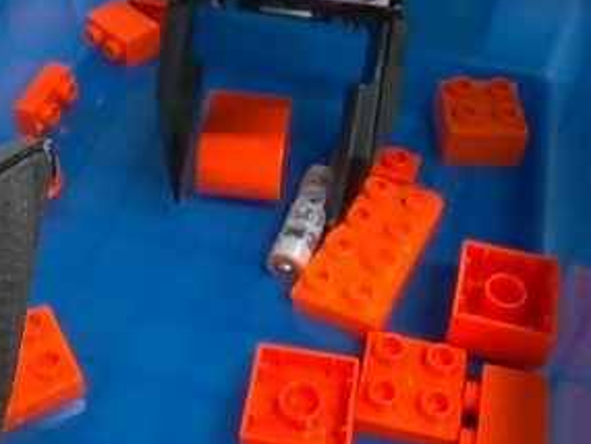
Prompt: How wide should I open the fingers to get around the small orange block at (477, 115)?
Response: I'd say 0.032 m.

